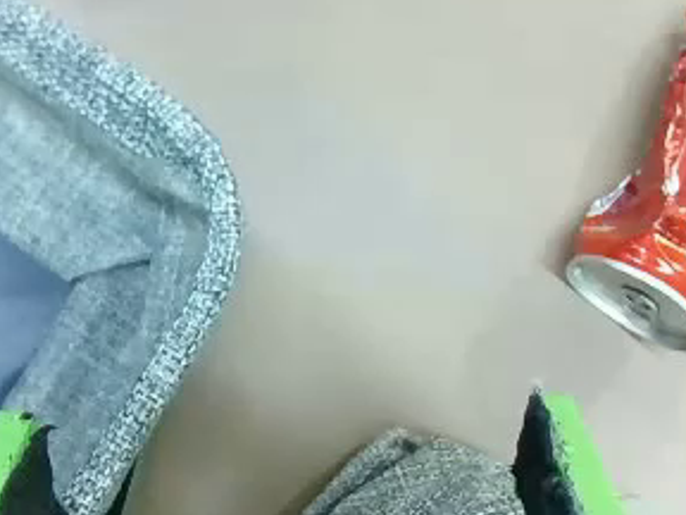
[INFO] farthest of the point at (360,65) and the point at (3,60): the point at (360,65)
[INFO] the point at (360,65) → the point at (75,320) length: 5 inches
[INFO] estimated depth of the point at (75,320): 9 inches
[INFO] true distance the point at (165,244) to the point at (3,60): 3 inches
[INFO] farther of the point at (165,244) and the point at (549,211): the point at (549,211)
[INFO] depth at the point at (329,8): 11 inches
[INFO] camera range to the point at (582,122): 12 inches
